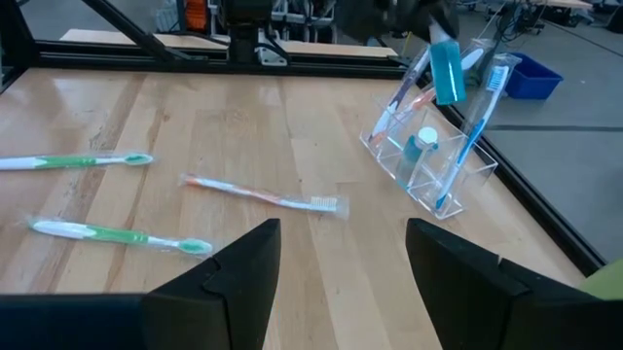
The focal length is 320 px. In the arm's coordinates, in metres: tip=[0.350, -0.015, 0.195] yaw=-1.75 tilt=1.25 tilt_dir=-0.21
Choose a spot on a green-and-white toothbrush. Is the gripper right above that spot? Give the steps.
Green-and-white toothbrush: pixel (70, 229)
Where the gripper would land: below the image
Gap right in the image ≈ -0.237 m
Gap up in the image ≈ 0.133 m
Image right, in the arm's axes = (cos(yaw), sin(yaw)) = (cos(-1.75), sin(-1.75)) = (-0.178, -0.984)
Image up, in the arm's axes = (-sin(yaw), cos(yaw)) = (0.984, -0.178)
Move = gap right × image right + gap up × image up = -0.237 × (-0.178, -0.984) + 0.133 × (0.984, -0.178) = (0.173, 0.210) m
New position = tip + move = (0.350, -0.015) + (0.173, 0.210) = (0.523, 0.195) m
Length of the move = √(0.173² + 0.210²) = 0.272 m
Lined up (within 0.02 m)? 0.272 ≥ 0.02, so no
